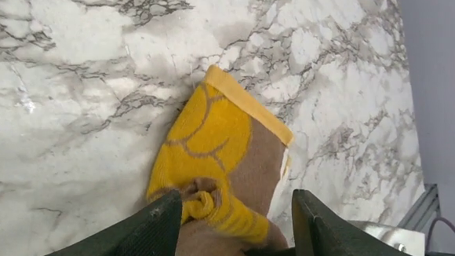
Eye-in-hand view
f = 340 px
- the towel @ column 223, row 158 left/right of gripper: left
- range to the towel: 0.287 m
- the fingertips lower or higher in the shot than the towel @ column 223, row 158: lower
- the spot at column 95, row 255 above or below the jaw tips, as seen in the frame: below
